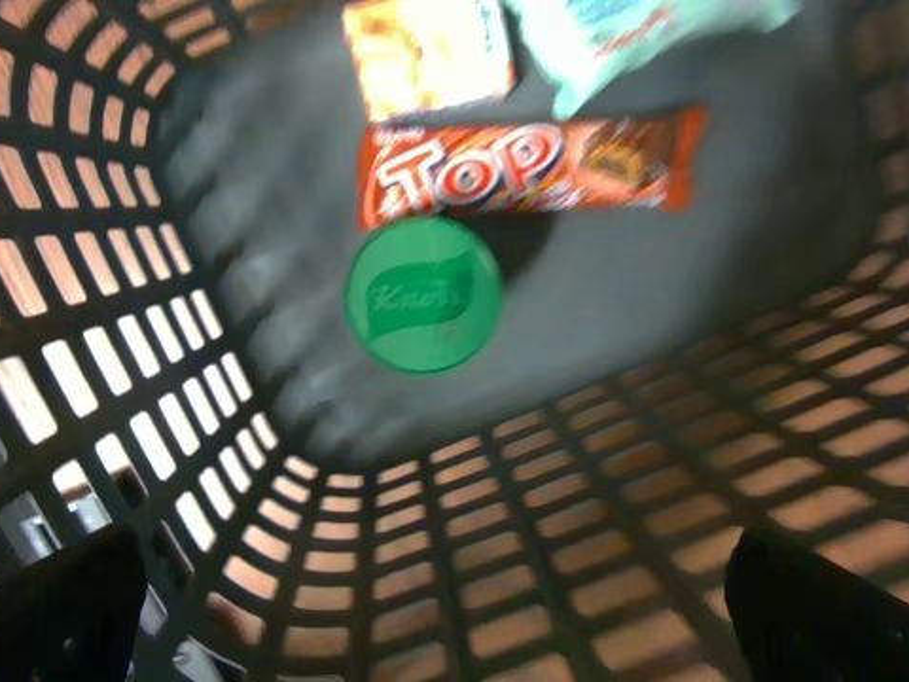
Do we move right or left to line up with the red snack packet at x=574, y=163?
The red snack packet at x=574, y=163? right.
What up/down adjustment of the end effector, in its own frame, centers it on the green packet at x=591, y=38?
Move 7.4 cm up.
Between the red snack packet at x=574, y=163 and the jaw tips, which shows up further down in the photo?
In the photo, the jaw tips appear further down.
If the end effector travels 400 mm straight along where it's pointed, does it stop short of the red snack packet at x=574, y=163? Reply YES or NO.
NO
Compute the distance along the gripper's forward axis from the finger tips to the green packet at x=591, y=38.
Something like 25.1 cm.
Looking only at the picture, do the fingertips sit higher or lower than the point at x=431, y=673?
The fingertips are higher in the picture.
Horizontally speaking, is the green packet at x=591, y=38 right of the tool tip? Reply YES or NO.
YES
